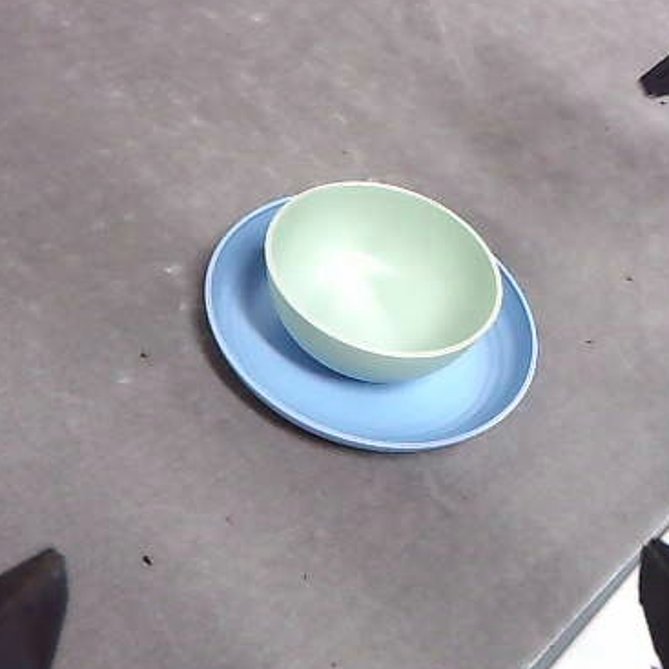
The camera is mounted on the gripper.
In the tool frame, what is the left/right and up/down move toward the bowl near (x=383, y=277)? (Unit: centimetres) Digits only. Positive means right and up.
1.6, -5.7
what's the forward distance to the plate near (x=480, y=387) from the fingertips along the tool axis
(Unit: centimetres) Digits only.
34.5
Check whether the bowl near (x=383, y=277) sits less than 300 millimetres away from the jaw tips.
No.
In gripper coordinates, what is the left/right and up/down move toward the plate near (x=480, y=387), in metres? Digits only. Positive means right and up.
0.072, -0.108
